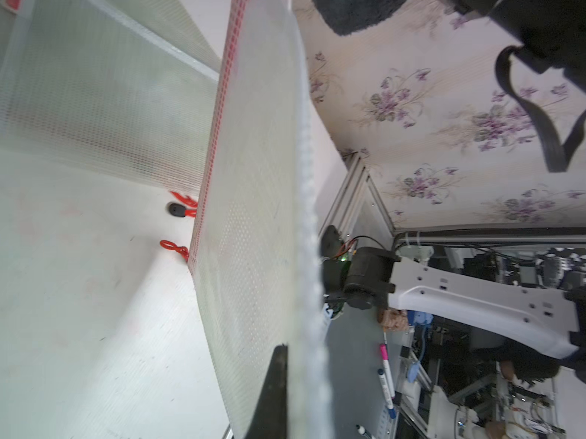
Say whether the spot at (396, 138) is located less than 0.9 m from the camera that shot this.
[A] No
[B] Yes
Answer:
[B] Yes
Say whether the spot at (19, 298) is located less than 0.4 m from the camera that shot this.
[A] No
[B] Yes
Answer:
[B] Yes
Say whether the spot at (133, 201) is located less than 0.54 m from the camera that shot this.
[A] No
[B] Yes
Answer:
[B] Yes
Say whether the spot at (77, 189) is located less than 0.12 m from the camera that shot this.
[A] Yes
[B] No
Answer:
[B] No
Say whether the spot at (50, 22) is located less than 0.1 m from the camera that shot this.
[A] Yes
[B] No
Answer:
[B] No
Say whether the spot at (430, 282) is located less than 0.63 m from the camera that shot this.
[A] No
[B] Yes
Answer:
[B] Yes
